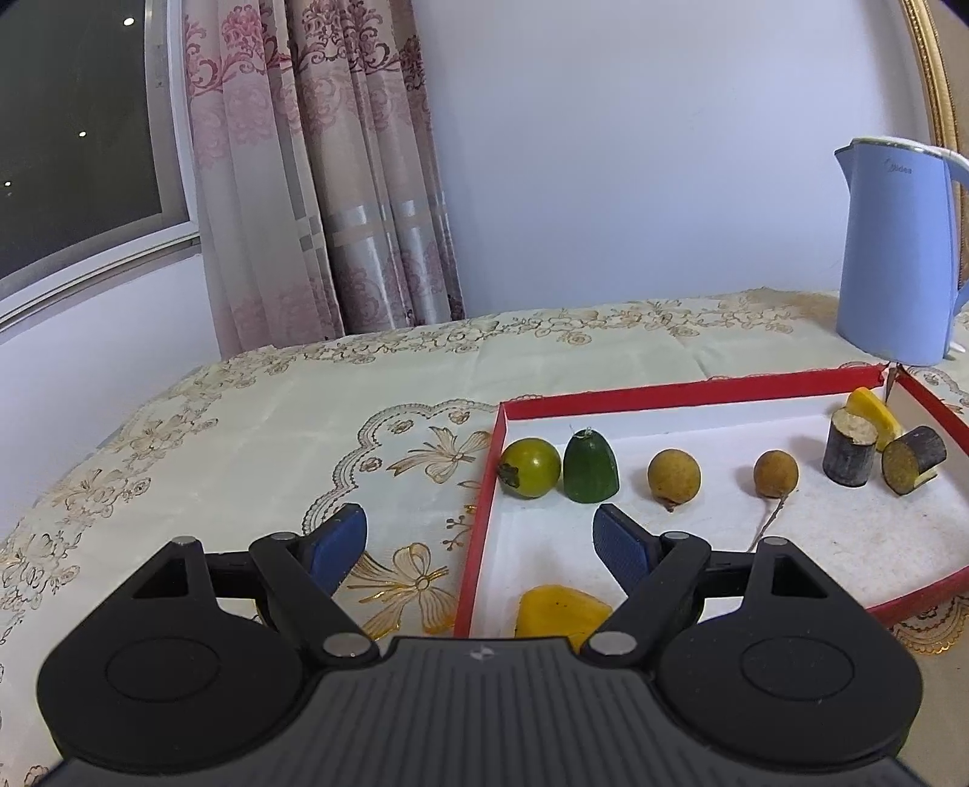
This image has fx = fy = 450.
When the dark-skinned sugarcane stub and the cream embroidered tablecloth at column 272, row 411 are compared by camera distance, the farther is the cream embroidered tablecloth.
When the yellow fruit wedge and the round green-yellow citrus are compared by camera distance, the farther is the round green-yellow citrus.
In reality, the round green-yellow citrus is 0.035 m wide.
